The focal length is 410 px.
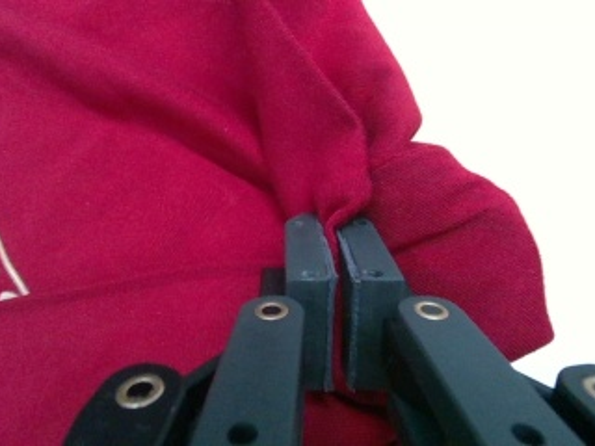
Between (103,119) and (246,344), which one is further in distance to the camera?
(103,119)

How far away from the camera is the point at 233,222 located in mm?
137

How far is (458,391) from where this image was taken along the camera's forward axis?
0.176ft

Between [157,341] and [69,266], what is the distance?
43 mm

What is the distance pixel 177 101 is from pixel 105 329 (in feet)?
0.27

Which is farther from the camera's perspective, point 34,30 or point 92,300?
point 34,30

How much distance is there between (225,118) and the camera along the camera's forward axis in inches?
5.76

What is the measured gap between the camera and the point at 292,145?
0.12m

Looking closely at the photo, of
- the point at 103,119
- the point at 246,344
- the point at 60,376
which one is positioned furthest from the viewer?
the point at 103,119

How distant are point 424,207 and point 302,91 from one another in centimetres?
5.1

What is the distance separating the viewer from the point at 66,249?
0.431 feet

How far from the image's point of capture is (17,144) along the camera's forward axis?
16.1 cm

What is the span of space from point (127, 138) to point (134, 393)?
12.7 cm

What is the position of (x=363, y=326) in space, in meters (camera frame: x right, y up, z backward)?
(0.013, -0.020, -0.080)

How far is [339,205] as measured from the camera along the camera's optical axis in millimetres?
106

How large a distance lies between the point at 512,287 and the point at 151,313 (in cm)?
9.5

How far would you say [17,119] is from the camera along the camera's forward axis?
165mm

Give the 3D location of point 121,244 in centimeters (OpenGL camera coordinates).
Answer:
(-5.8, -0.7, -13.2)

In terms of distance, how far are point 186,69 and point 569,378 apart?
156 mm

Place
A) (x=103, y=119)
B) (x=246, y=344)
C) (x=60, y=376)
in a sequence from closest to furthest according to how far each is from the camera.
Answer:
(x=246, y=344)
(x=60, y=376)
(x=103, y=119)

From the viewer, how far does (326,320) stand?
80 mm

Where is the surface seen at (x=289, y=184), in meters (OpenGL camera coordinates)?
(-0.003, 0.012, -0.125)

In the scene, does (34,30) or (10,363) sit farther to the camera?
(34,30)
